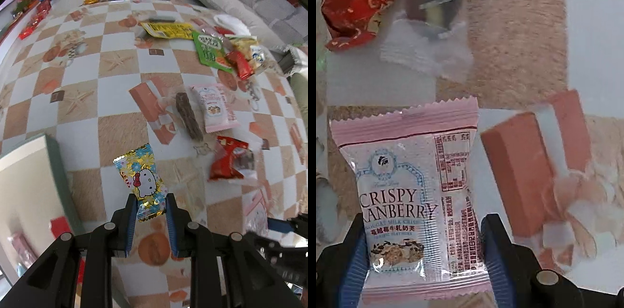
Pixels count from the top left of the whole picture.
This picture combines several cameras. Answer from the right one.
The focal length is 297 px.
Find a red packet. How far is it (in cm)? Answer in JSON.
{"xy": [359, 4], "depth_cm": 12.7}
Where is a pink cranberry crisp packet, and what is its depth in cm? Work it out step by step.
Position in the image: (411, 196)
Edges: (402, 110), (436, 290)
Size in pixels = √((436 − 402)² + (290 − 110)²) = 183 px
Real size ≈ 7.2 cm
Depth = focal length × real size ÷ size in pixels = 297 × 7.2 ÷ 183 = 11.7 cm
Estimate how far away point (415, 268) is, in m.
0.107
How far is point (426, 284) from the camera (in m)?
0.106
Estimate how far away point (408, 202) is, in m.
0.112
